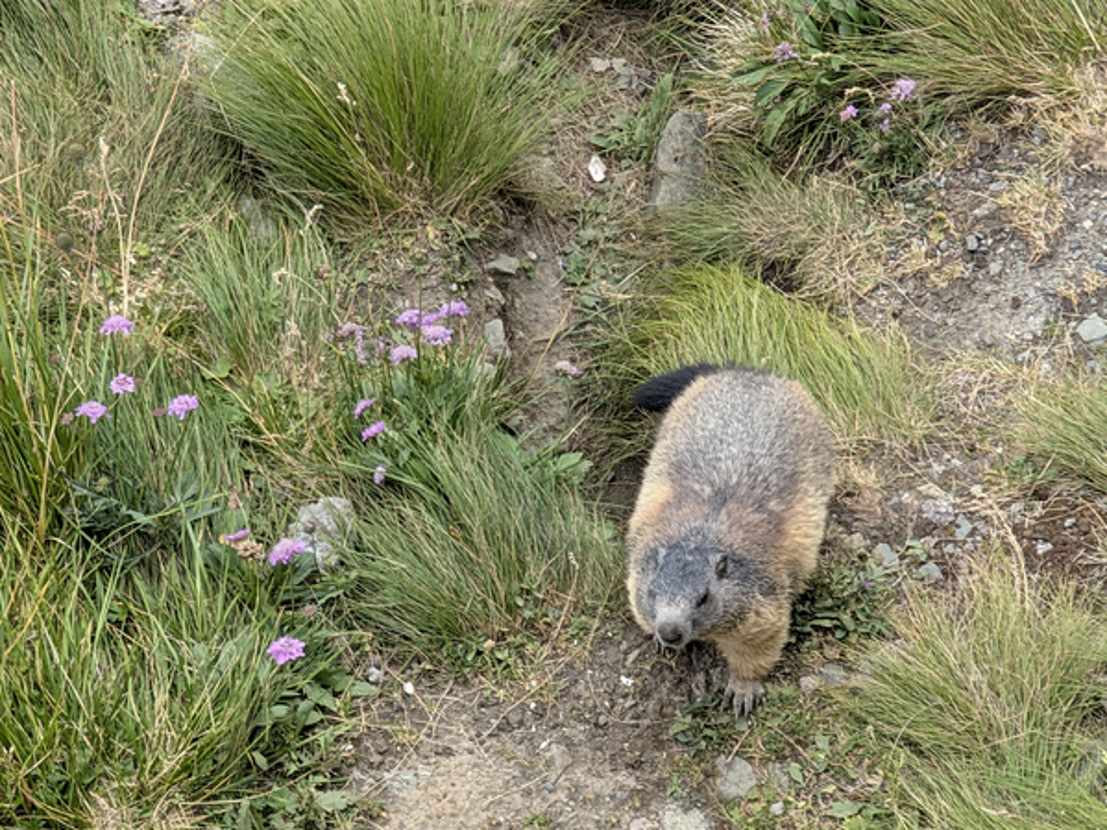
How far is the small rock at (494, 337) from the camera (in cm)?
614.1
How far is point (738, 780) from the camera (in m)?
4.475
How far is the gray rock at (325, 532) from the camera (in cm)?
502.7
